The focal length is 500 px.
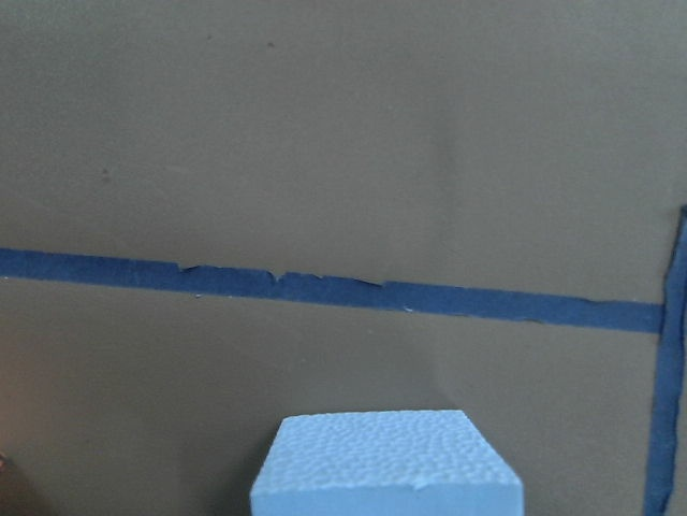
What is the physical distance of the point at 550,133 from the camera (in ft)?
0.55

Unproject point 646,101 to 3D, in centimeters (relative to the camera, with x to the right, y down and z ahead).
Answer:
(10.1, -5.3, 16.6)

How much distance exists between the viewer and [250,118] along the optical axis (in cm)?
16.9

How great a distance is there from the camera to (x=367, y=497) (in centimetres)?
11.1

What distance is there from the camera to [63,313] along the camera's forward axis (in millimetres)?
170

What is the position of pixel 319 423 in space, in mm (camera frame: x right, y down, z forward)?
(-8, 52, 159)

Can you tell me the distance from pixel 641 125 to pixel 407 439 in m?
0.13

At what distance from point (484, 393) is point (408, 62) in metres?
0.11

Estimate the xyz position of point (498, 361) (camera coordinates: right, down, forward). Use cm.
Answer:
(5.2, 3.4, 16.7)

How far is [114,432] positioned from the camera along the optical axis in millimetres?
170

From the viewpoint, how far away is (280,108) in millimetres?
169

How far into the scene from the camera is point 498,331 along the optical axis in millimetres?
167

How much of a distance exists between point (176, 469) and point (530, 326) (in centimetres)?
12.8

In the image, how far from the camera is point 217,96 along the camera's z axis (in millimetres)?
169

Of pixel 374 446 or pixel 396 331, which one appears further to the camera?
pixel 396 331

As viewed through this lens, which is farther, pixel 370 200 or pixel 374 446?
pixel 370 200

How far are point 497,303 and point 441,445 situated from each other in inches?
2.11

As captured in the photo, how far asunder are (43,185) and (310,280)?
0.10m

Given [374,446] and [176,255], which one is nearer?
[374,446]

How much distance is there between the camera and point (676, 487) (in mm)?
165

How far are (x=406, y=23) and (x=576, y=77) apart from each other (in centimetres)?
6.0
